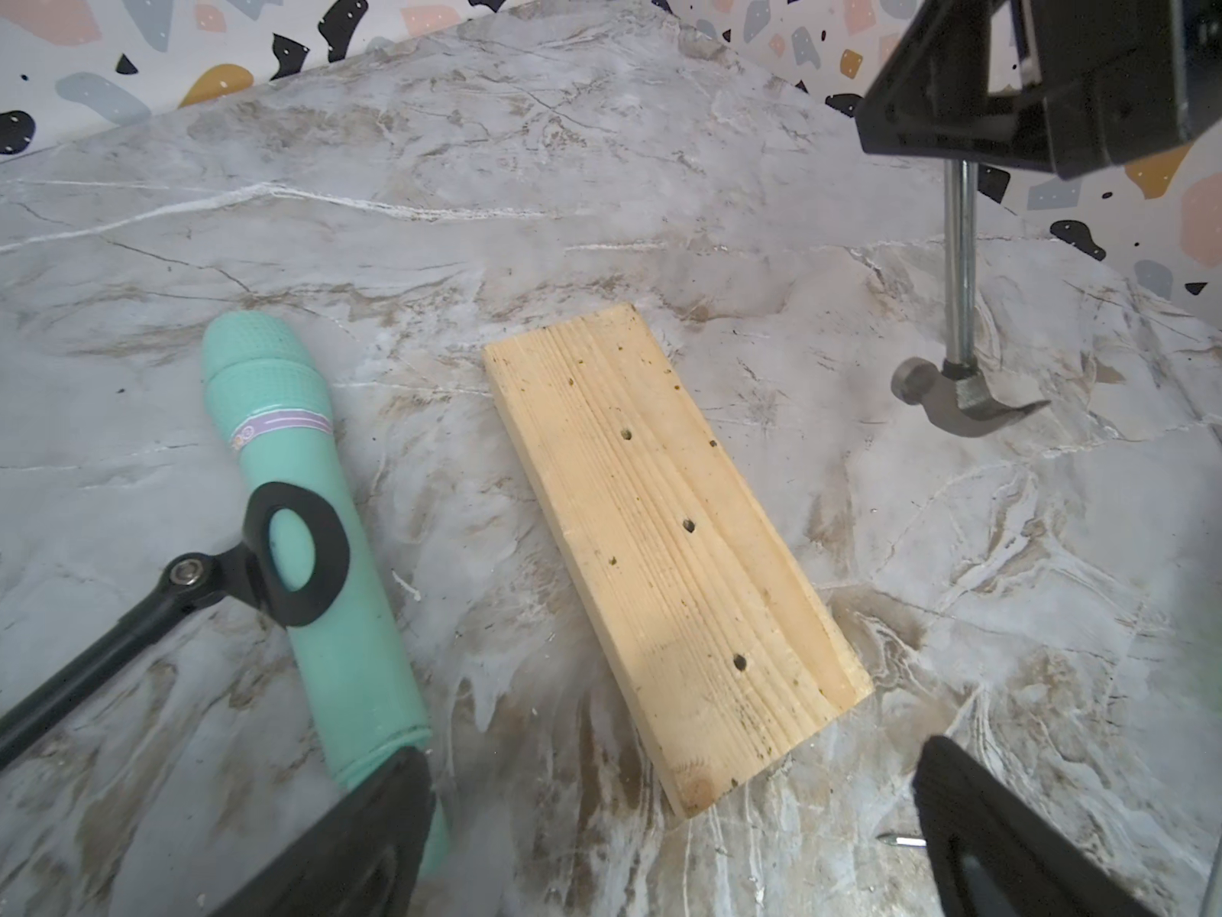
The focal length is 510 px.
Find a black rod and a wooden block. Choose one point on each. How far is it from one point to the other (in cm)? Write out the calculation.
Black rod: pixel (67, 674), depth ≈ 16.4 cm
Wooden block: pixel (670, 548), depth ≈ 19.9 cm
Offset in the image plane ≈ 19.6 cm
Depth offset = 19.9 - 16.4 = 3.5 cm
Distance = sqrt(offset in the image plane^2 + depth offset^2) = sqrt(19.6^2 + 3.5^2) = 19.9 cm
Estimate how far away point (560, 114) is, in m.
0.405
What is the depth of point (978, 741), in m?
0.214
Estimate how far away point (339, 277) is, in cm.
30.2
